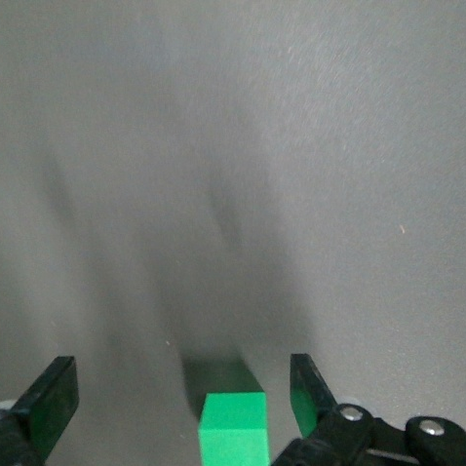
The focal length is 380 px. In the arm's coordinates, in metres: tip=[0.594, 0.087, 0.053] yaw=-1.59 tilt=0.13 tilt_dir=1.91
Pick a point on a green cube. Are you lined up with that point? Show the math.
Green cube: at (233, 430)
Spot straight below the gripper: (203, 331)
Error right in the picture ~ 0.019 m
Error up in the picture ~ -0.041 m
Picture right, in the arm's axes = (cos(yaw), sin(yaw)) = (cos(-1.59), sin(-1.59)) = (-0.019, -1.000)
Picture up, in the arm's axes = (-sin(yaw), cos(yaw)) = (1.000, -0.019)
Move = error right * picture right + error up * picture up = 0.019 * (-0.019, -1.000) + (-0.041) * (1.000, -0.019) = (-0.041, -0.018) m
New position = tip + move = (0.594, 0.087) + (-0.041, -0.018) = (0.553, 0.069) m
Distance to move = sqrt((-0.041)**2 + (-0.018)**2) = 0.045 m
Lined up (within 0.02 m)? 0.045 >= 0.02, so no
